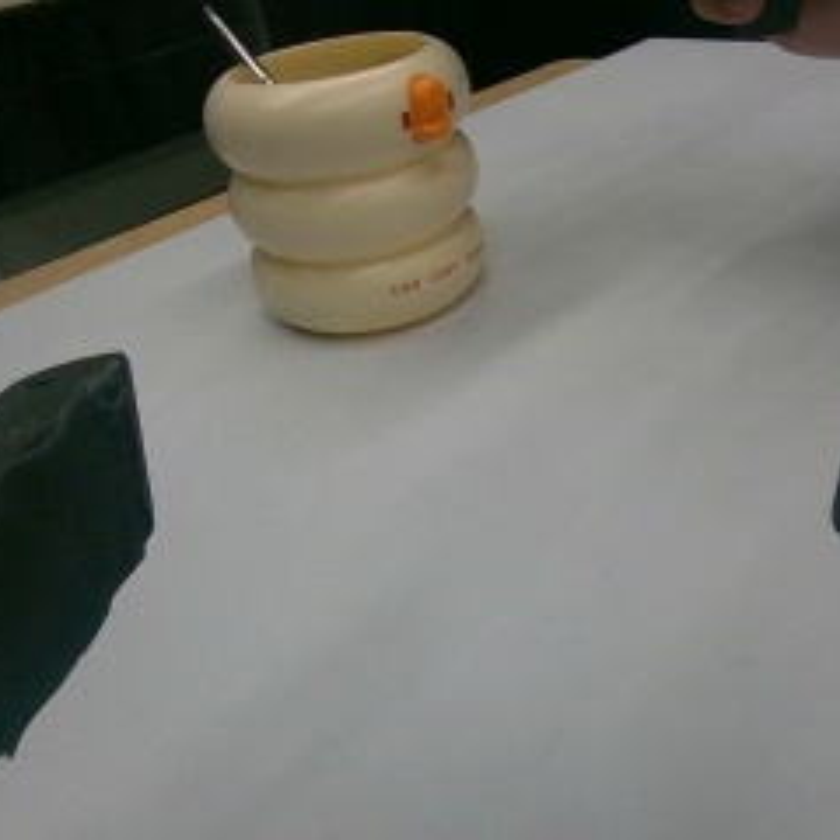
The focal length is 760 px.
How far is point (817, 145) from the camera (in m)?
0.419
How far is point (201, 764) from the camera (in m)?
0.166
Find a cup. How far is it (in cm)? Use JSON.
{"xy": [341, 148], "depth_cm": 26.0}
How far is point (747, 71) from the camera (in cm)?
56.5
